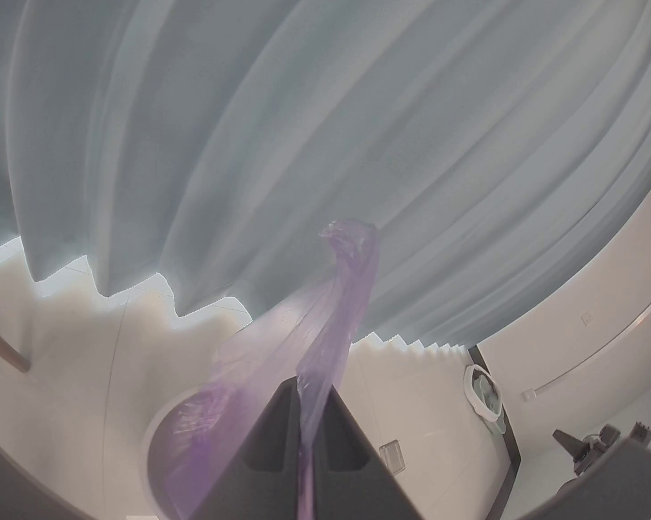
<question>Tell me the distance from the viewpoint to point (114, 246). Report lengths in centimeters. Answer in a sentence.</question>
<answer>The camera is 27.9 cm from point (114, 246).</answer>
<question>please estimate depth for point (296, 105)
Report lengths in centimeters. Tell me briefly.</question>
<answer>23.4 cm or so.</answer>
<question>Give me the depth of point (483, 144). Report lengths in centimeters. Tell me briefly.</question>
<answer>Around 38.3 cm.</answer>
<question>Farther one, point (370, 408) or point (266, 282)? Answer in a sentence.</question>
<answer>It's point (370, 408).</answer>
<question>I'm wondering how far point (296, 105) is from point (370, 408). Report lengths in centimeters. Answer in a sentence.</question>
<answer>My estimate is 84.6 cm.</answer>
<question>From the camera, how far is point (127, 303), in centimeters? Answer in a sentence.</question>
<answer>The camera is 41.5 cm from point (127, 303).</answer>
